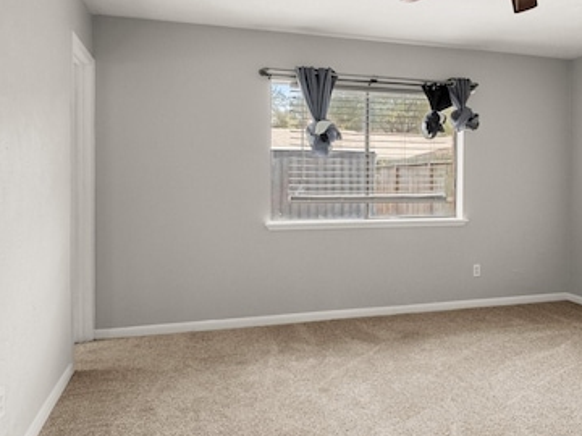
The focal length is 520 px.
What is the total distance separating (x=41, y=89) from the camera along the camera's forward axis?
2.60 m

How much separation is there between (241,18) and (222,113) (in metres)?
0.76

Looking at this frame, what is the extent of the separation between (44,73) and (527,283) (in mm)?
4431

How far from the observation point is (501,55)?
4.78 metres

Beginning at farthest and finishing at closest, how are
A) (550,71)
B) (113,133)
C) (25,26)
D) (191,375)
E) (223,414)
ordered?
(550,71), (113,133), (191,375), (223,414), (25,26)

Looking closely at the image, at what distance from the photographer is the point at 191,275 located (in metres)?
4.26

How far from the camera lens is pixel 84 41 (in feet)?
12.2

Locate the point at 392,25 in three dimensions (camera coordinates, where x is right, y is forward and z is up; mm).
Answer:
(810, 4014, 1544)

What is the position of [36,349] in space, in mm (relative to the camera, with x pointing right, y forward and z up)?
(-1186, 2648, -612)

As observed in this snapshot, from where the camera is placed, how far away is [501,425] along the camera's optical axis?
253 cm

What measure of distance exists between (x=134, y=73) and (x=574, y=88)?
409cm

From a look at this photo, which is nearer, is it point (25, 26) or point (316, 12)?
point (25, 26)

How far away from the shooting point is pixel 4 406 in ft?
7.19

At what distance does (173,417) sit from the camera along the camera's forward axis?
2777 millimetres

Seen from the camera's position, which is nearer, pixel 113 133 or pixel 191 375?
pixel 191 375

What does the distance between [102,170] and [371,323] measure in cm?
244

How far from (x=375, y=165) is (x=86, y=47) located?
2.49 meters

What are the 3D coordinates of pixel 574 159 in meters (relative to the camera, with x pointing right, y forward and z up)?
(2.83, 4.92, 0.59)

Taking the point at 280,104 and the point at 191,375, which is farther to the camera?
the point at 280,104

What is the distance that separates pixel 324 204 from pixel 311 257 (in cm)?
48

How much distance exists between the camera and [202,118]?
13.8 feet

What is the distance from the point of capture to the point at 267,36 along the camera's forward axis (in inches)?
168

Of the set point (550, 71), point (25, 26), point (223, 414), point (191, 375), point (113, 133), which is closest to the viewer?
point (25, 26)
